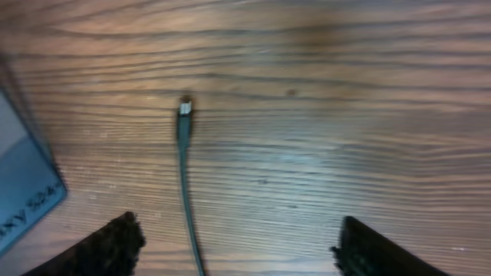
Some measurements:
The phone at pixel 33,188 is positioned to the gripper's left.
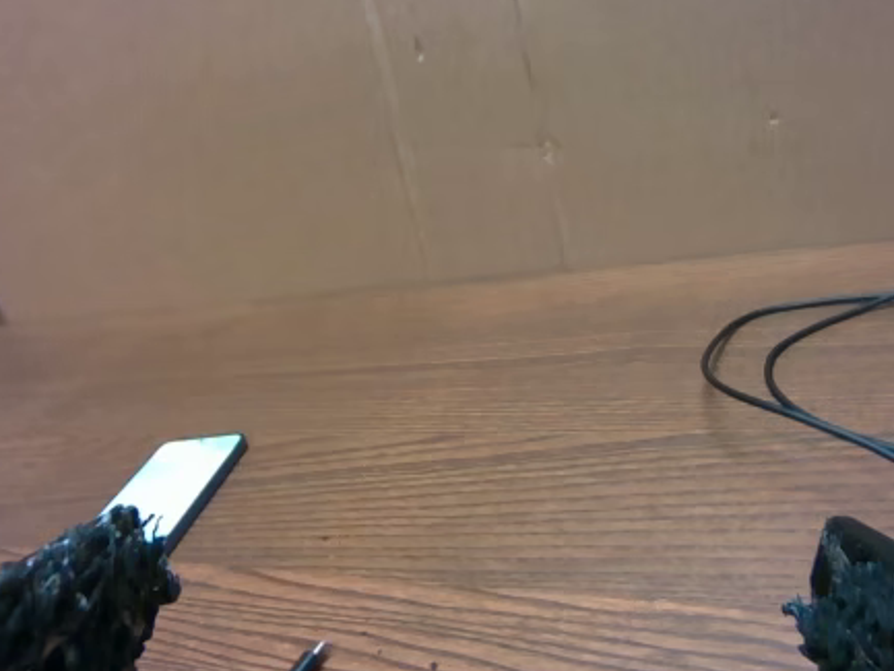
The phone at pixel 170,490 is positioned to the gripper's left.
